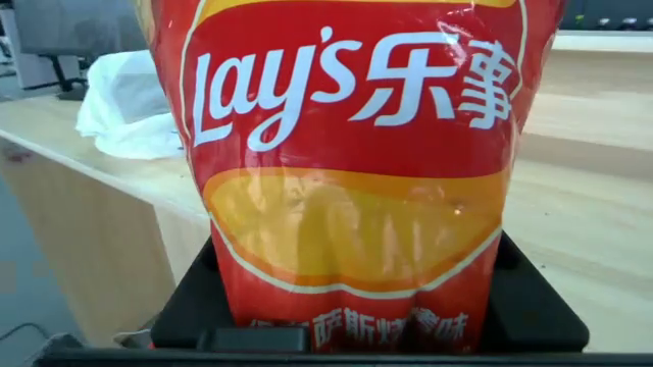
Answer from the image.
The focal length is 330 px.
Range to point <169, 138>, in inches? I'd estimate 20.8 inches.
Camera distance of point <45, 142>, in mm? It's 692 millimetres away.
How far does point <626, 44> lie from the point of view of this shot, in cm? 42.2 centimetres.
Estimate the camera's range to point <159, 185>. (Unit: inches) The depth is 18.6 inches.
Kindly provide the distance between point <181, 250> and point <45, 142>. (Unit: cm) Roughly 48.5 centimetres.
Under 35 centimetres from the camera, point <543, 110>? Nope
